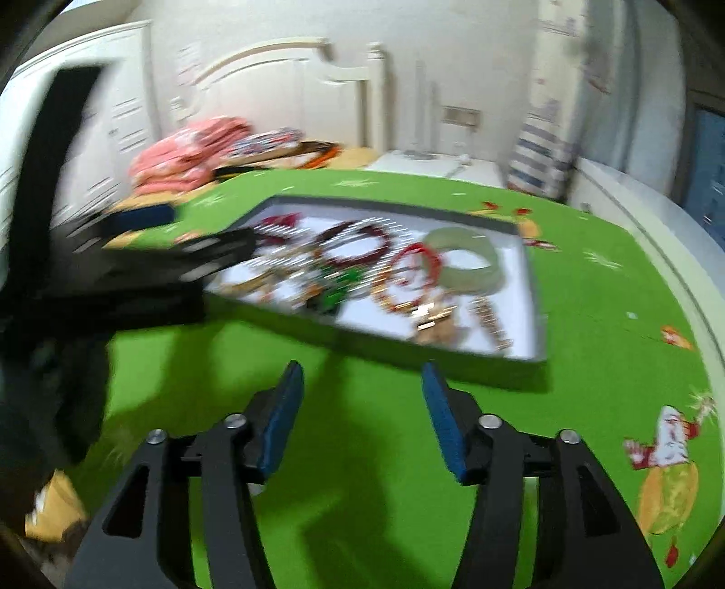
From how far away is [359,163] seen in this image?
1067mm

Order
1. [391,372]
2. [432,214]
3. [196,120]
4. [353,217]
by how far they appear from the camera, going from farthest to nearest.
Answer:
[196,120], [353,217], [432,214], [391,372]

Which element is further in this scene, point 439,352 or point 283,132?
point 283,132

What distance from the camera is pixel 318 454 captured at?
132mm

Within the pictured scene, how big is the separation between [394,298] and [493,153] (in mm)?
1222

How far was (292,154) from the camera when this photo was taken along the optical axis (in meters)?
1.027

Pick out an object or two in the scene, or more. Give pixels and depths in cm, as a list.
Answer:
- tray (537, 316): 15.9 cm

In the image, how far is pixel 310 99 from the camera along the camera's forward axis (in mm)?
1128

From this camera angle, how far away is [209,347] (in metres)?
0.189

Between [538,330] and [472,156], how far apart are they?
1.243 metres

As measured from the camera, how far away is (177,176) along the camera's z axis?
106.2 cm

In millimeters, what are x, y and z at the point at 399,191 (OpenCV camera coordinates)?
(51, -157, 385)

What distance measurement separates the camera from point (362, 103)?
3.577 ft

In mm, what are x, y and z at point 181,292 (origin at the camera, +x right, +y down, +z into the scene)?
(-72, -3, 93)

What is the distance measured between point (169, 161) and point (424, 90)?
1.273 metres

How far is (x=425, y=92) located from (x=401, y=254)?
1.196 meters

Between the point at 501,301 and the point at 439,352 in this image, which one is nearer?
the point at 439,352

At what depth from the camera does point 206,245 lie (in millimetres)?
108
